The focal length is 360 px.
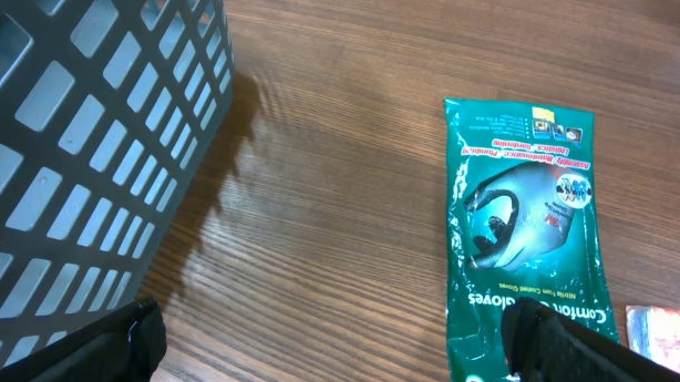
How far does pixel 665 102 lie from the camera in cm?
36.1

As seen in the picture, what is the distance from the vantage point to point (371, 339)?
28.5 centimetres

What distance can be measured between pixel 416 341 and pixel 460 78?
0.841 ft

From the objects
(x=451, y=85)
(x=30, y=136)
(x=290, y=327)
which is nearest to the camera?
(x=30, y=136)

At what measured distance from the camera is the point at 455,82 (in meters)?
0.365

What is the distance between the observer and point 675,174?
336mm

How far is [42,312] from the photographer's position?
0.176 meters

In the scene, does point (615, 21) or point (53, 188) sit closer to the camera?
point (53, 188)

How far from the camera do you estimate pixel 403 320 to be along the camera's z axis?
29.0 centimetres

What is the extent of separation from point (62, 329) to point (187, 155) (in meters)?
0.135

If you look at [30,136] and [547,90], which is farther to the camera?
[547,90]

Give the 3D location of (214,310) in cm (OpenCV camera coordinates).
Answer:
(-10.2, 9.7, 29.0)

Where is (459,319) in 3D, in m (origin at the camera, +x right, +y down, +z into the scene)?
(0.093, 0.100, 0.280)

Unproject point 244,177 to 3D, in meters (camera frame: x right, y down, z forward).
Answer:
(-0.087, -0.012, 0.327)

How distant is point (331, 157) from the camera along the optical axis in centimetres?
33.5

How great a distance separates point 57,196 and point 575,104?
0.424 meters

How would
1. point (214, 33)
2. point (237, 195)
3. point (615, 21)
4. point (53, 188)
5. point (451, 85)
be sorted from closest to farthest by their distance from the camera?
1. point (53, 188)
2. point (214, 33)
3. point (237, 195)
4. point (451, 85)
5. point (615, 21)

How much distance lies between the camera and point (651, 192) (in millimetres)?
330

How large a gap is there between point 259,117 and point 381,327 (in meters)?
0.219

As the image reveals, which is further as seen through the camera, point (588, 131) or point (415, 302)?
point (588, 131)

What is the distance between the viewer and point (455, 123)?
1.087 ft

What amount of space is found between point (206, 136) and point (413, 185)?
0.186 m

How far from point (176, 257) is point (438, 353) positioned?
22.8 centimetres
